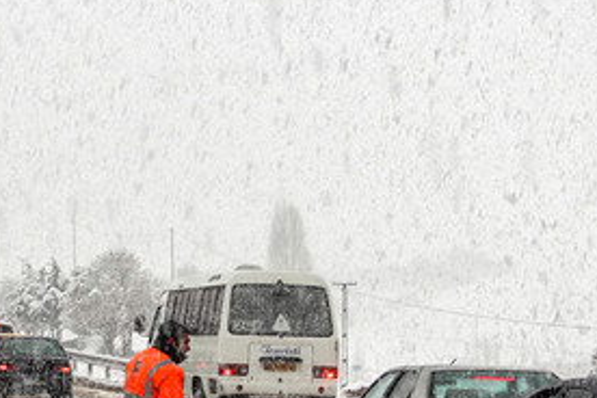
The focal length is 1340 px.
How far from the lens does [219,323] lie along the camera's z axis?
2362cm

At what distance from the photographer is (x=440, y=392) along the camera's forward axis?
37.6ft

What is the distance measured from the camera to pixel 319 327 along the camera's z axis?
23909 millimetres

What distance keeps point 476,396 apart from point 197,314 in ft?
46.3

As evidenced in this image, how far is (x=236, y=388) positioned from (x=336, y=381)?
184 centimetres

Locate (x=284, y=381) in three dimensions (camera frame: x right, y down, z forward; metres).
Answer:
(-0.24, 3.23, 23.57)

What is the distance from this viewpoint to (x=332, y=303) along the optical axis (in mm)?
24122

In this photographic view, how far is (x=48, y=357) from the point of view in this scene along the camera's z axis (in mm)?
28539

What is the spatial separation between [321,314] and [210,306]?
204 cm

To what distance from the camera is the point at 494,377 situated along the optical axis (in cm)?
1175

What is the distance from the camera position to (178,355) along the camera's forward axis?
9.66m

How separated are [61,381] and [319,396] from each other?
6.98m

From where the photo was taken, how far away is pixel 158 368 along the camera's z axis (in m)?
9.40

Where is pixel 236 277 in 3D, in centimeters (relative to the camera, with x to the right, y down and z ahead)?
(-109, 141, 2385)

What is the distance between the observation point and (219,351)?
76.8 feet

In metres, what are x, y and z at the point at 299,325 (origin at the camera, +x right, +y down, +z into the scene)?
(0.02, 2.26, 23.87)

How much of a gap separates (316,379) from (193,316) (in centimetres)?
303
